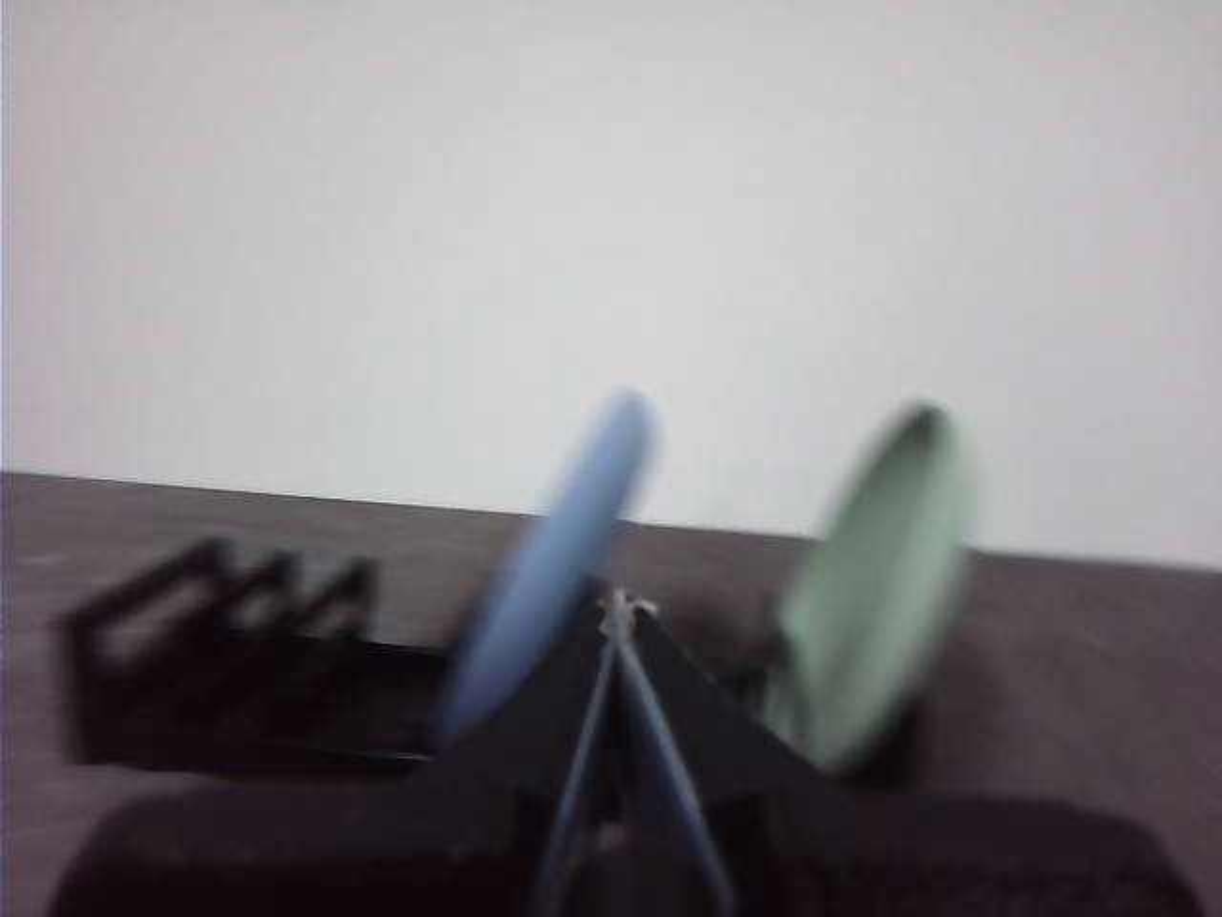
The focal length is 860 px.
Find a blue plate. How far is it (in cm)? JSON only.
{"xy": [545, 574], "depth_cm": 35.0}
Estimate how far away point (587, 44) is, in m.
0.701
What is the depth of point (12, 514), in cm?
76.6
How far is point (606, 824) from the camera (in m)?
0.354
